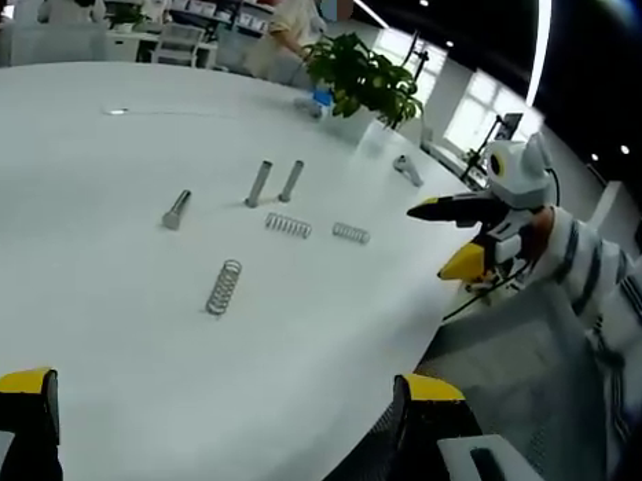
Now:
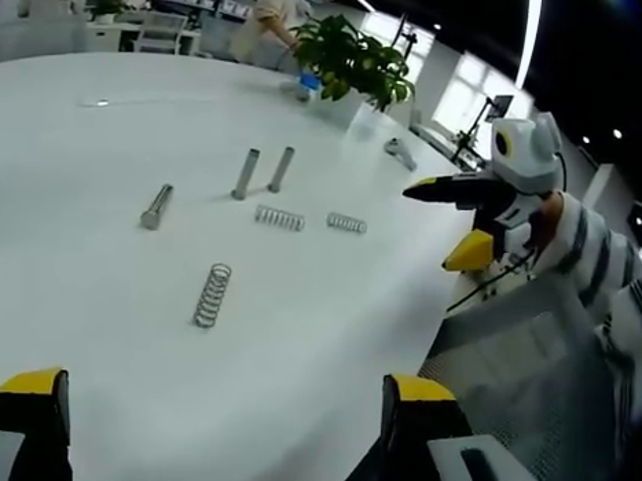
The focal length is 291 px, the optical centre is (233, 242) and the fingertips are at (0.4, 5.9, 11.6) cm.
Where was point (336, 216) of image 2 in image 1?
[341, 226]
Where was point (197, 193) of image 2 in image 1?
[212, 200]
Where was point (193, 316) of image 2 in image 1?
[205, 304]
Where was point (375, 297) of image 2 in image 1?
[381, 305]
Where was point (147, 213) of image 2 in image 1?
[169, 214]
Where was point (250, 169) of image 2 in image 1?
[263, 180]
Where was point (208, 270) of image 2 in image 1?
[221, 267]
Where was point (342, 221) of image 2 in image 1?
[347, 231]
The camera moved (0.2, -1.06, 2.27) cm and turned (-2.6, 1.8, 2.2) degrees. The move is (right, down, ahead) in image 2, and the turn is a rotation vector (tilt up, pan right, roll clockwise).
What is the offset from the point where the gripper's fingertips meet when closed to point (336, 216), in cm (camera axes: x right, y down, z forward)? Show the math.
Same point in image 1: (341, 226)
Lens distortion: small
With the camera's turn undone = (341, 226) rotated by (2.6, -1.8, -2.2) degrees = (330, 209)
Disparity in y = 209 − 216 = -7 px, too small to triangulate
Depth by eye ≈ 33.5 cm
Right of the camera ≈ 12.3 cm
Down from the camera ≈ -3.2 cm
From the fingertips = (right, down, depth) − fingertips = (12.3, -3.2, 33.5) − (0.4, 5.9, 11.6) = (11.9, -9.1, 21.9) cm
Between the fingers? no
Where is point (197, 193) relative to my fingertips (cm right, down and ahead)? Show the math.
Same point in image 1: (212, 200)
Lens distortion: small
With the camera's turn undone = (212, 200) rotated by (2.6, -1.8, -2.2) degrees = (201, 187)
Disparity in y = 187 − 193 = -6 px, too small to triangulate
Depth by eye ≈ 30.6 cm
Right of the camera ≈ -3.9 cm
Down from the camera ≈ -5.3 cm
From the fingertips = (right, down, depth) − fingertips = (-3.9, -5.3, 30.6) − (0.4, 5.9, 11.6) = (-4.3, -11.2, 19.0) cm
Between the fingers? no
